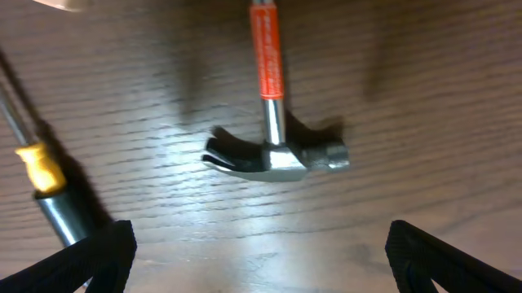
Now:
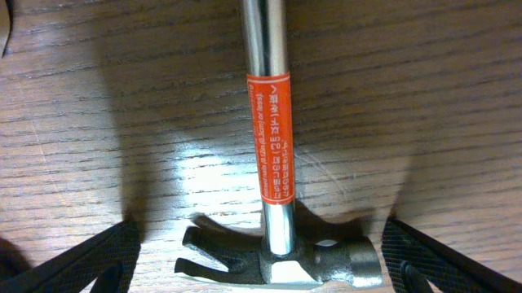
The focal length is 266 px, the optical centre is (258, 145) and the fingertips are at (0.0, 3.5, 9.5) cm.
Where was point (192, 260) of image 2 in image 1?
[213, 156]
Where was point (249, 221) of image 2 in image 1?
[253, 131]
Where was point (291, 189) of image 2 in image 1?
[281, 88]
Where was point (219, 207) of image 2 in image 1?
[231, 120]
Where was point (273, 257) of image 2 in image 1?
[271, 146]
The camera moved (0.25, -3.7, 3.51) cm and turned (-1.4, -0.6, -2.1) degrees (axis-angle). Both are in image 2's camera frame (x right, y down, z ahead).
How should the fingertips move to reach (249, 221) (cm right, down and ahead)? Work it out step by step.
Same point in image 1: (253, 131)
Lens distortion: small
Corrected for the turn = (253, 131) rotated by (1.4, 0.6, 2.1) degrees = (256, 124)
Shift in y = 124 - 221 = -97 px
Pixels from centre = 124 - 145 = -21 px
Depth = (focal length * move down - pixels from centre * move ahead) / shift = (266 * (-3.7) - (-21) * 3.51) / (-97) = (-984.2 - (-73.71)) / (-97) = -910.49 / (-97) = 9.4 cm
Right of the camera = (x - centre x) * depth / focal length = (249 - 258) * 9.4 / 266 = -0.3 cm
Down from the camera = (y - centre y) * depth / focal length = (221 - 145) * 9.4 / 266 = 2.7 cm
From the fingertips = (right, down, depth) - fingertips = (-0.3, 2.7, 9.4) - (0.0, 3.5, 9.5) = (-0.3, -0.8, -0.1) cm
Is that point where the fingertips would close? yes
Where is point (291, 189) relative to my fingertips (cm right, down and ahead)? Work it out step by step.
Same point in image 1: (281, 88)
Lens distortion: small
Corrected for the turn = (281, 88) rotated by (1.4, 0.6, 2.1) degrees = (286, 82)
Shift in y = 82 - 189 = -107 px
Pixels from centre = 82 - 145 = -63 px
Depth = (focal length * move down - pixels from centre * move ahead) / shift = (266 * (-3.7) - (-63) * 3.51) / (-107) = (-984.2 - (-221.13)) / (-107) = -763.07 / (-107) = 7.1 cm
Right of the camera = (x - centre x) * depth / focal length = (291 - 258) * 7.1 / 266 = 0.9 cm
Down from the camera = (y - centre y) * depth / focal length = (189 - 145) * 7.1 / 266 = 1.2 cm
From the fingertips = (right, down, depth) - fingertips = (0.9, 1.2, 7.1) - (0.0, 3.5, 9.5) = (0.9, -2.3, -2.4) cm
Is that point where the fingertips would close? no
